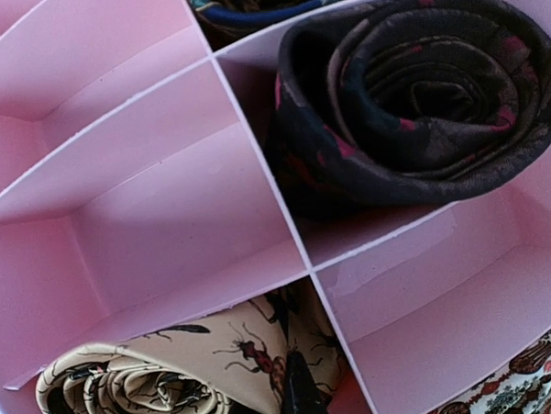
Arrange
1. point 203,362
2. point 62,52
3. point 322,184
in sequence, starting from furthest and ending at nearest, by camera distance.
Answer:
point 62,52
point 322,184
point 203,362

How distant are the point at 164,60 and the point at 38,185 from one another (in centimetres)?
8.5

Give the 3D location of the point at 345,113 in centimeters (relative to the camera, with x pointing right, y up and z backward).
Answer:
(1.7, 2.2, -7.1)

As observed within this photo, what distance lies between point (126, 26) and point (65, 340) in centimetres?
14.3

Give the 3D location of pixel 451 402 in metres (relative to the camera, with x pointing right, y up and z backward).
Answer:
(0.052, -0.058, -0.070)

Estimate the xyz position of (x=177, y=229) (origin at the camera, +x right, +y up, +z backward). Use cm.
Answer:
(-4.5, -1.0, -13.8)

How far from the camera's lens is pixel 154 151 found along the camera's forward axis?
0.12 meters

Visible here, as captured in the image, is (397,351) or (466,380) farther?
(397,351)

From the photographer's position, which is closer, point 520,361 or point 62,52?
point 520,361

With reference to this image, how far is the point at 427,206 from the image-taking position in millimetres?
73

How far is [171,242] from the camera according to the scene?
0.452ft

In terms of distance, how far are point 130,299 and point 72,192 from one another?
5.9cm

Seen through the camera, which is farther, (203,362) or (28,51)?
(28,51)

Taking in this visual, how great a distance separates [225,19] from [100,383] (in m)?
0.10

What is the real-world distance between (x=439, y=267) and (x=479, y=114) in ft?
0.25

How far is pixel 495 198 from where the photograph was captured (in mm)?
133

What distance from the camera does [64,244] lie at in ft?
0.44

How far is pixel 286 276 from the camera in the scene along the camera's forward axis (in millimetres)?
74

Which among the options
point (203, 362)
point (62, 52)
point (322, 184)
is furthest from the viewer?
point (62, 52)

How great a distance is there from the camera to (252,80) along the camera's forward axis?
0.09 meters

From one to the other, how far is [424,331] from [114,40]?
0.620ft

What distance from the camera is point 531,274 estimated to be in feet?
0.34

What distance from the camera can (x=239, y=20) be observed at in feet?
0.24
